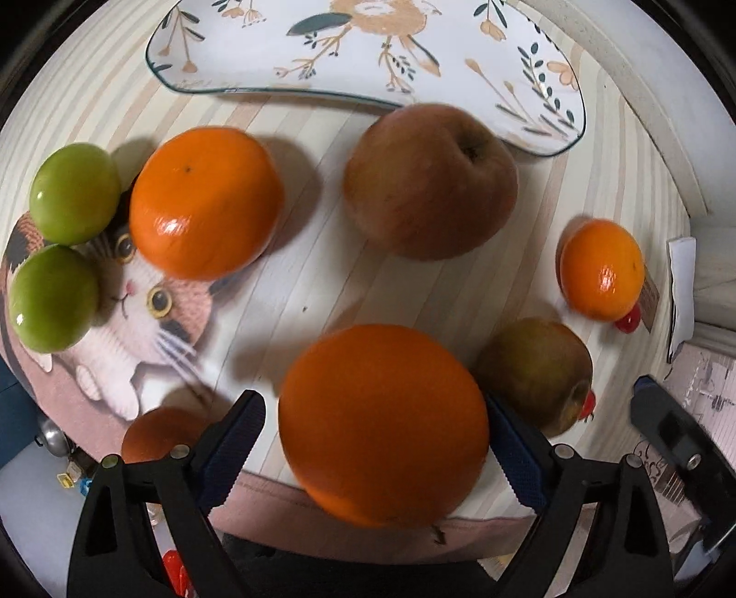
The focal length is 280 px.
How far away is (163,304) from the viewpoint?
85mm

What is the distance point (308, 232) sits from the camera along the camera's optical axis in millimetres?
93

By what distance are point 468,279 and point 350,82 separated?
0.093m

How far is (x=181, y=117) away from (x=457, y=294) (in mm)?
136

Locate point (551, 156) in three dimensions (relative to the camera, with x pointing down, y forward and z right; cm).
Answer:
(-8.0, 10.6, 9.4)

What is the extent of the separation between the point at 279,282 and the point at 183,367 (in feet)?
0.170

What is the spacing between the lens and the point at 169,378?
0.089 meters

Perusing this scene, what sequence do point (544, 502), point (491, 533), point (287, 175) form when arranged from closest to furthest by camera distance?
point (544, 502) → point (287, 175) → point (491, 533)

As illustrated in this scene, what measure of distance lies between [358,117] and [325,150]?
0.063ft

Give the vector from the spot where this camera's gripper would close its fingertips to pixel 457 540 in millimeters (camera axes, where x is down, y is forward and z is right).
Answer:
(112, 0, 56)

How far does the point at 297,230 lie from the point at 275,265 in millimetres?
14

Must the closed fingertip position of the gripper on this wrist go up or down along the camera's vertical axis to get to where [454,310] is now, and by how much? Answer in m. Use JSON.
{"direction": "up", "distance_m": 0.035}

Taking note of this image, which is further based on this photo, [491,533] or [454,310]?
[491,533]

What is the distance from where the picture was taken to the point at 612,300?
0.319 ft

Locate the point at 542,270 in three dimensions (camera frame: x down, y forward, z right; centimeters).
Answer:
(-1.9, 11.3, 8.0)

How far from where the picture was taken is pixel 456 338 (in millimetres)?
108

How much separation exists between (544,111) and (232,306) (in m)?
0.168

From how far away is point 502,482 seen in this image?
0.128 m

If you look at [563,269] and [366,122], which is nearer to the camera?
[366,122]

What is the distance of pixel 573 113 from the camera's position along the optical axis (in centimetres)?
9.2

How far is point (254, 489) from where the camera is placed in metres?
0.101

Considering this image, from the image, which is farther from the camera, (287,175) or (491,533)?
(491,533)

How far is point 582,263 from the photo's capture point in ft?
0.340

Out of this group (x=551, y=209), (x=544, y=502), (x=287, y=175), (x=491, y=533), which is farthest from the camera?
(x=491, y=533)

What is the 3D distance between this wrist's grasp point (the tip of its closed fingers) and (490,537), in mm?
151

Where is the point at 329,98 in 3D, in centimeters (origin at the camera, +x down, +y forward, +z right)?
(-8.3, 8.6, -1.6)

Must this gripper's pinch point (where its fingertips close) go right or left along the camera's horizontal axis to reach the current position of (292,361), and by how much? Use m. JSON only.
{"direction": "left", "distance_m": 0.028}
